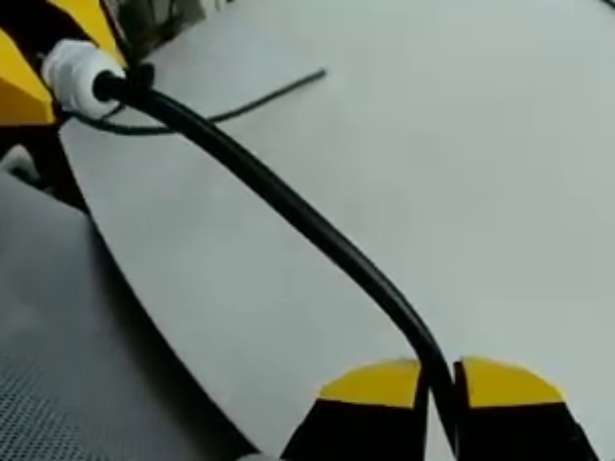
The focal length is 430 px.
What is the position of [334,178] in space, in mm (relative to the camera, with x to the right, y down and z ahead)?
(20, -38, 313)

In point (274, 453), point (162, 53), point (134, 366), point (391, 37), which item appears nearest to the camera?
point (274, 453)

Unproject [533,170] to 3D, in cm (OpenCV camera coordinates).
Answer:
(15.2, -3.8, 25.9)

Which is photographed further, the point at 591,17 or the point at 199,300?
the point at 591,17

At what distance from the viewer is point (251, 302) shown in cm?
27.2

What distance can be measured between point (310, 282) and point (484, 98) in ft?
0.672

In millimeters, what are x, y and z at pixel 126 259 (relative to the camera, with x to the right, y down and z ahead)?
(-151, 29, 333)

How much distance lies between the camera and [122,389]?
25.5 cm

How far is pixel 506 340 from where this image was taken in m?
0.203

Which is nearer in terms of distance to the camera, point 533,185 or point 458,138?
point 533,185

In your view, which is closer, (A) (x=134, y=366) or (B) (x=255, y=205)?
(A) (x=134, y=366)

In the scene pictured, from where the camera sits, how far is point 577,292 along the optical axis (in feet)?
0.659

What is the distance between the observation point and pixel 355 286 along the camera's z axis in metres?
0.255

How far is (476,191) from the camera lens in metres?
0.266

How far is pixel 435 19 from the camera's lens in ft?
1.360

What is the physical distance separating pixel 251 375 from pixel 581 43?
0.403m

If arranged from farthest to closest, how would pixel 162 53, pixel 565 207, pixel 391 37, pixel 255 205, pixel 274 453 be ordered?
1. pixel 162 53
2. pixel 391 37
3. pixel 255 205
4. pixel 565 207
5. pixel 274 453

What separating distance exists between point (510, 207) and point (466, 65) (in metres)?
0.169

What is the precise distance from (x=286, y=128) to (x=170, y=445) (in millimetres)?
268

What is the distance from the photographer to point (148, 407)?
0.250m

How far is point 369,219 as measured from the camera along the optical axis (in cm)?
28.1

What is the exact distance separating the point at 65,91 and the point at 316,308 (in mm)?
184

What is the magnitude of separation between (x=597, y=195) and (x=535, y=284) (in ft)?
0.265
